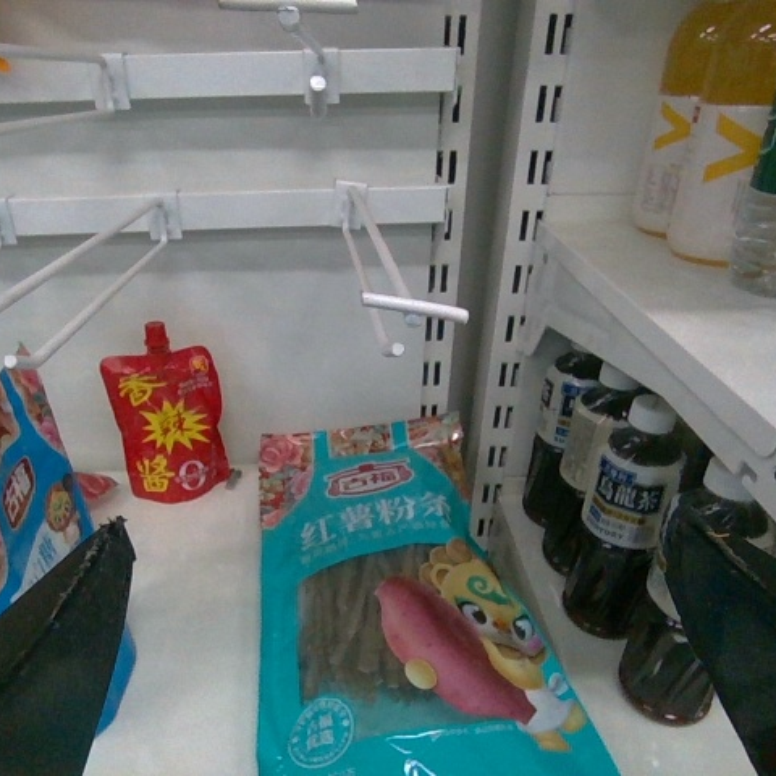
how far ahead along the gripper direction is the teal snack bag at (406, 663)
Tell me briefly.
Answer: It's 18.8 centimeters.
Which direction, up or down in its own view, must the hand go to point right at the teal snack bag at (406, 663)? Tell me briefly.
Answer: In the picture, down.
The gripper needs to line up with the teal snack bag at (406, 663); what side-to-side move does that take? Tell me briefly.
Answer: My estimate is 3.6 centimeters to the right.
